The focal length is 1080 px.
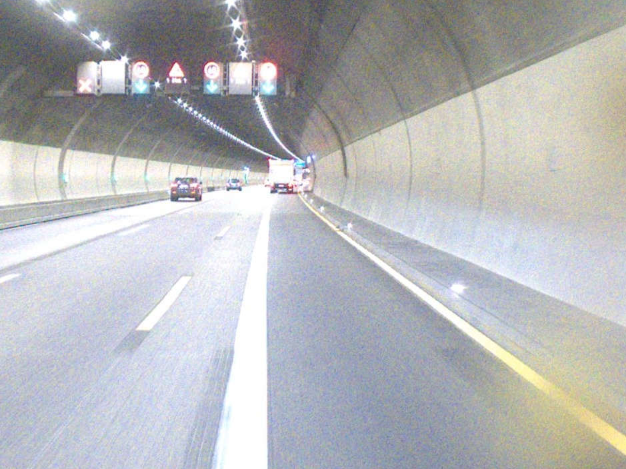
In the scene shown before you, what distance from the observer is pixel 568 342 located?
32.3 ft

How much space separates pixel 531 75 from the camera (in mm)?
15464

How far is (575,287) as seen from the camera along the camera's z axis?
12862 mm

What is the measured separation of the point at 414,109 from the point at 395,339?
17173 mm

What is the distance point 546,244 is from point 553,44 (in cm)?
258

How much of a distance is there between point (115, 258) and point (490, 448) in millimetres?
14249

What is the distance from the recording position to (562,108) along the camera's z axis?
1426 cm

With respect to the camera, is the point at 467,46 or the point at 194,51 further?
the point at 194,51

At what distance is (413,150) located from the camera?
95.1 feet

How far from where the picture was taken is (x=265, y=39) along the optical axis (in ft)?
150

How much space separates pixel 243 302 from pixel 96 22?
3530 centimetres

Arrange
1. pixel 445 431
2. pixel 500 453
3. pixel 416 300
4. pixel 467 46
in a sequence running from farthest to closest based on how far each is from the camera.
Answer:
pixel 467 46 > pixel 416 300 > pixel 445 431 > pixel 500 453

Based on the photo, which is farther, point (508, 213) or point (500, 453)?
point (508, 213)

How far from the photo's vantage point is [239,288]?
15103mm

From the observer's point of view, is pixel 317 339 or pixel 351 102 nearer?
pixel 317 339

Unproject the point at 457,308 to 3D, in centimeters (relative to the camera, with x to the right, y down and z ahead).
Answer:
(176, 86, 1327)

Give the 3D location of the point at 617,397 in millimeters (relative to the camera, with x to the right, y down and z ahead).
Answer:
(2055, 1047, 7403)

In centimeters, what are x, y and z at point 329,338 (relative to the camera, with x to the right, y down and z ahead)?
(16, 95, 1046)

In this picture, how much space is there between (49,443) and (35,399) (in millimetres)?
1190

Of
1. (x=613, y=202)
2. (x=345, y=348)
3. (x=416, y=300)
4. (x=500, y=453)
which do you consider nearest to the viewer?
(x=500, y=453)

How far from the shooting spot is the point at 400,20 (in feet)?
74.9

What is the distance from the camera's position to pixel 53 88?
52.6m

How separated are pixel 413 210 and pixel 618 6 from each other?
17.0 meters
